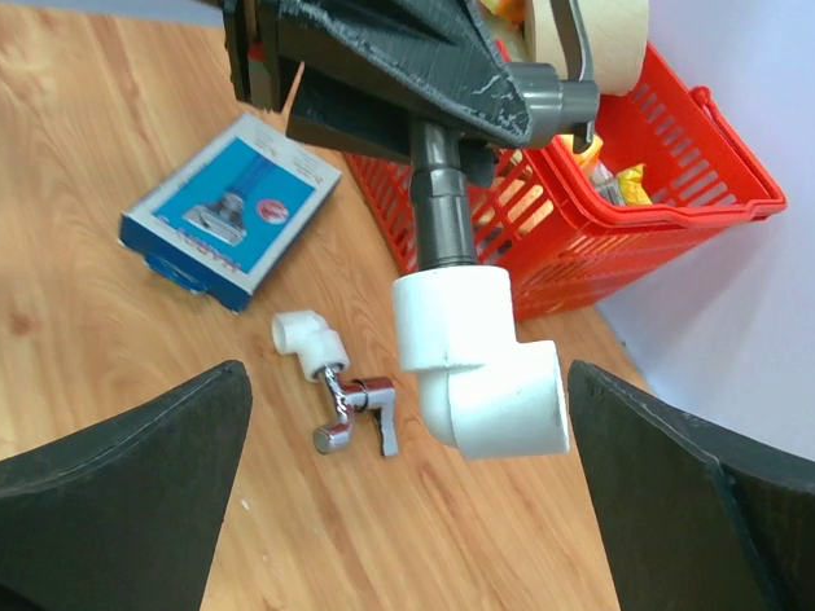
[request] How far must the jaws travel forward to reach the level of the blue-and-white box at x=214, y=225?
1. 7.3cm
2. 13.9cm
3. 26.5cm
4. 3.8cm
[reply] 3
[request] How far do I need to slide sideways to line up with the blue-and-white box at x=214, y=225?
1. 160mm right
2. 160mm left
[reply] 2
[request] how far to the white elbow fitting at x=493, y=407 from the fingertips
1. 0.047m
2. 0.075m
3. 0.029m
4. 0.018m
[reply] 3
